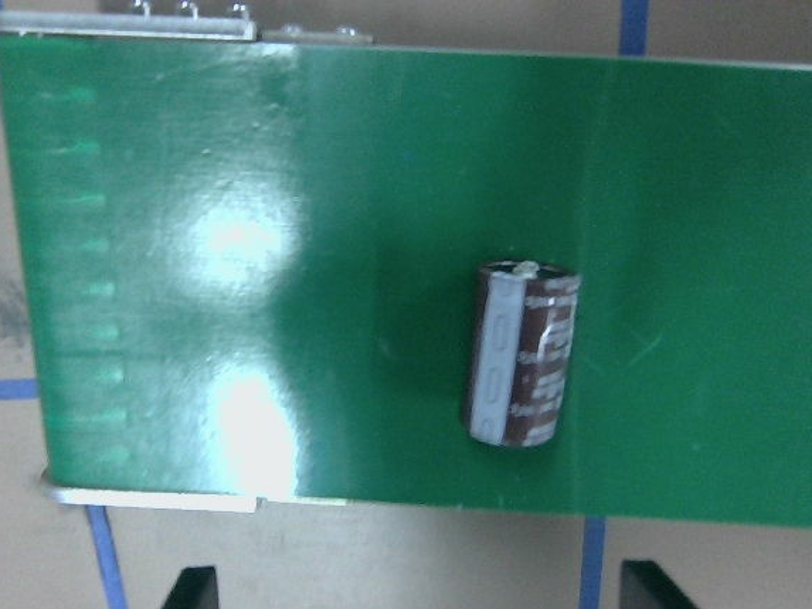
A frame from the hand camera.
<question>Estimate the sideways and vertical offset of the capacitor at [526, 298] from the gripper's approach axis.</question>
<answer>right: 3.7 centimetres; up: 6.7 centimetres</answer>
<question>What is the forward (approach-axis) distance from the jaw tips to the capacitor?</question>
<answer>approximately 4.3 centimetres</answer>
